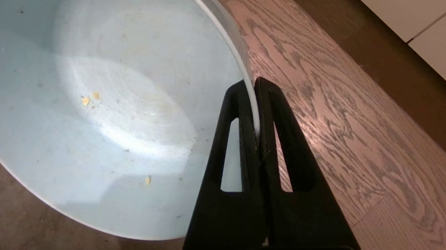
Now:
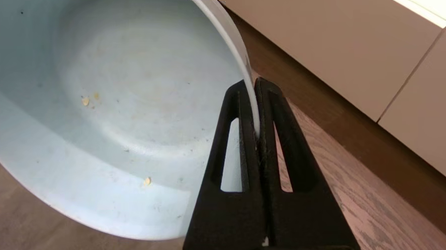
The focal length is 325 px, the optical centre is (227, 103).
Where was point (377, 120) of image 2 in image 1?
[408, 41]
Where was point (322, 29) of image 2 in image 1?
out of view
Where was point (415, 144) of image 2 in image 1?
out of view
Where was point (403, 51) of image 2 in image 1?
out of view
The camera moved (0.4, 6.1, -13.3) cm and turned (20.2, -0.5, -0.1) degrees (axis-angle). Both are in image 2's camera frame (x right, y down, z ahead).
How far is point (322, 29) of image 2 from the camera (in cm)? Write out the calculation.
Same point in image 1: out of view, so can't triangulate
Estimated depth ~ 72.0 cm
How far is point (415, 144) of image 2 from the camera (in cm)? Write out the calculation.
Same point in image 1: out of view, so can't triangulate
Estimated depth ~ 70.3 cm
